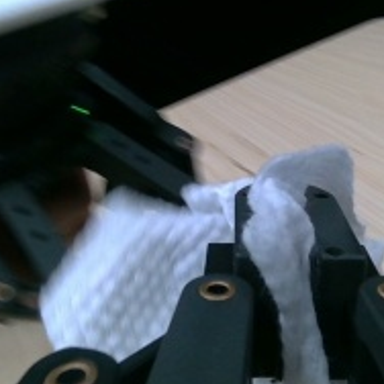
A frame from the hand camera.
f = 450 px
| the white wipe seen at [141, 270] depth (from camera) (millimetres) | 97 |
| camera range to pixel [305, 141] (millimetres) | 386 |
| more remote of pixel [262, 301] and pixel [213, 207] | pixel [213, 207] |
